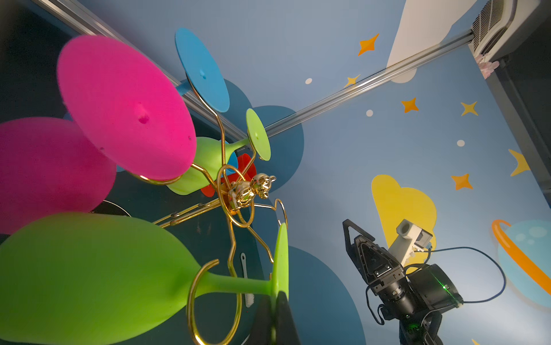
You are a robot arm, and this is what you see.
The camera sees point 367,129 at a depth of 75.6 cm.
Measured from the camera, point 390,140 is 72.5 cm away.
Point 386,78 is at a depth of 73.1 cm.
